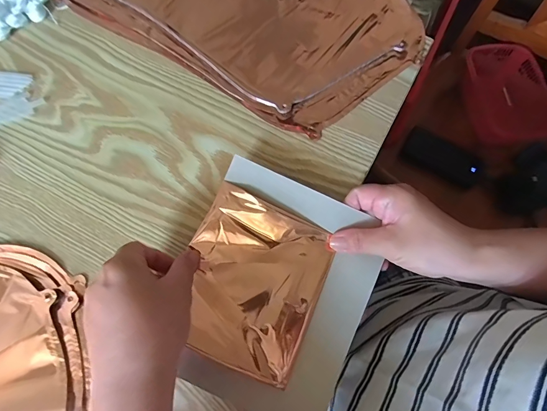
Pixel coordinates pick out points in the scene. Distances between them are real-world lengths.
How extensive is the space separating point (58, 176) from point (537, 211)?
0.829 meters

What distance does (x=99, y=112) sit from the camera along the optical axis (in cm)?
37.0

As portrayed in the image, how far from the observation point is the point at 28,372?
11.13 inches

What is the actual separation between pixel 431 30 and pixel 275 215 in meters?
0.600

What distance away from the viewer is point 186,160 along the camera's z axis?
355mm

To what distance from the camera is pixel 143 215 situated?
0.336 m

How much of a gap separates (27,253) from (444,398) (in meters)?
0.367

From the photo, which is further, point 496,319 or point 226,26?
point 226,26

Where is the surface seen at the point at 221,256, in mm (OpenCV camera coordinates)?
(-46, 46, 313)

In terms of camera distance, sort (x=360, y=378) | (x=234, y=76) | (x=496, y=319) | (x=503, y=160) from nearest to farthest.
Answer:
(x=496, y=319) → (x=360, y=378) → (x=234, y=76) → (x=503, y=160)

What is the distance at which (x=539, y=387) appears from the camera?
7.67 inches

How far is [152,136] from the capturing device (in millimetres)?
362

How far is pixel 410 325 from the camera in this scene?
33.5 cm

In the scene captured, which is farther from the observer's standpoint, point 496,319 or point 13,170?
point 13,170

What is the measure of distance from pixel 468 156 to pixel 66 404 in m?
0.761

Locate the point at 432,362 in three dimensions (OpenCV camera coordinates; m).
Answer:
(0.131, 0.129, 0.288)

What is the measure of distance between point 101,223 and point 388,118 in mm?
310

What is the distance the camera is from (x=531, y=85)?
2.720 feet

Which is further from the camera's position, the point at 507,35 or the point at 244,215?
the point at 507,35

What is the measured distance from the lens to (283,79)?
37.7cm

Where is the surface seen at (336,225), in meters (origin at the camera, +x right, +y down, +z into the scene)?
(0.058, 0.018, 0.320)

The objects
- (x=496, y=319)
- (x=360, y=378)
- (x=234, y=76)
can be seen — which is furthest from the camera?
(x=234, y=76)

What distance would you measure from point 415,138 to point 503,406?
1.884ft
